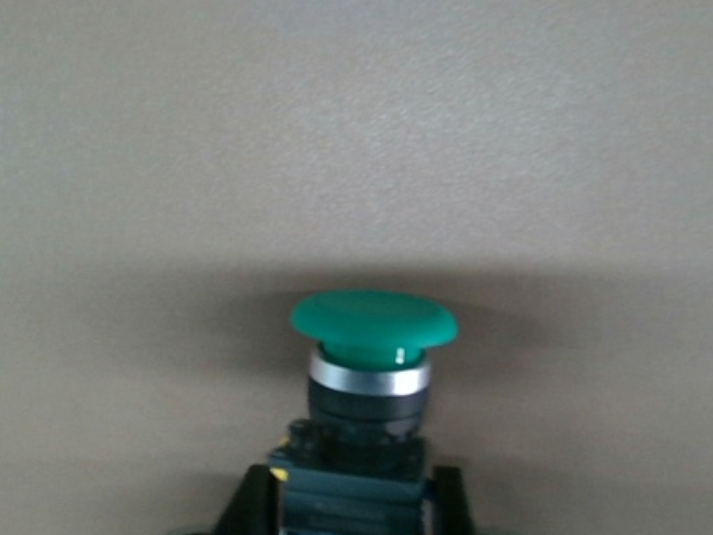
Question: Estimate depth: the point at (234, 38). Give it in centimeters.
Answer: The depth is 16.1 centimeters.

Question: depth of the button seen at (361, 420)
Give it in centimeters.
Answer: Depth: 13.9 centimeters.

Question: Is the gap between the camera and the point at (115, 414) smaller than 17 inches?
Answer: Yes.

